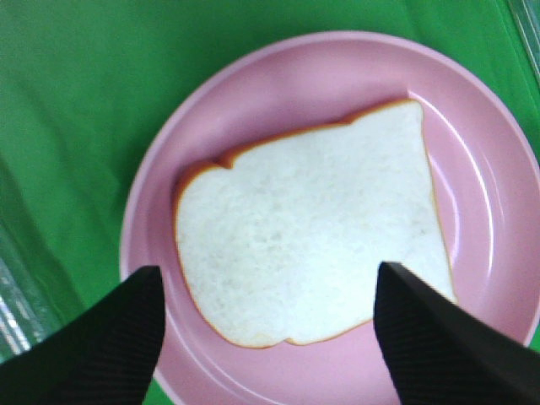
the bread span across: 13 centimeters
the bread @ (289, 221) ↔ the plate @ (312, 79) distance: 7 centimeters
